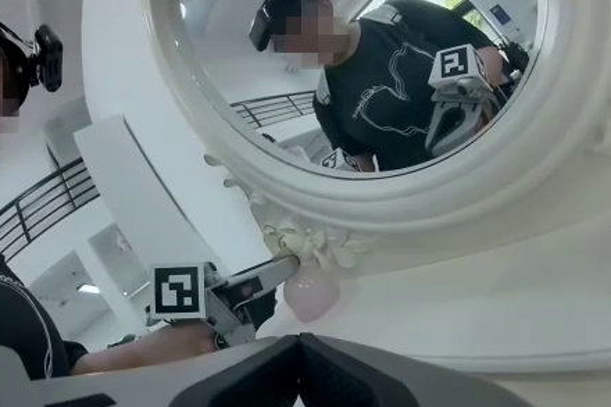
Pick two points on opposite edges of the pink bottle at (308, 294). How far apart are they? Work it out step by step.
Actual size ≈ 7.8 cm
Edges: (292, 310), (329, 274)
Size in pixels = √((329 − 292)² + (310 − 274)²) = 52 px
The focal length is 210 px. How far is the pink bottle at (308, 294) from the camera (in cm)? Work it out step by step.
Depth = focal length × actual size / size in pixels = 210 × 7.8 / 52 = 31.5 cm
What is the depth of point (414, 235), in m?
0.205
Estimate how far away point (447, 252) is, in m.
0.190
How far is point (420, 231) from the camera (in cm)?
19.2
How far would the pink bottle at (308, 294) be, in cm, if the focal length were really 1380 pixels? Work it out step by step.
Depth = focal length × actual size / size in pixels = 1380 × 7.8 / 52 = 207.0 cm
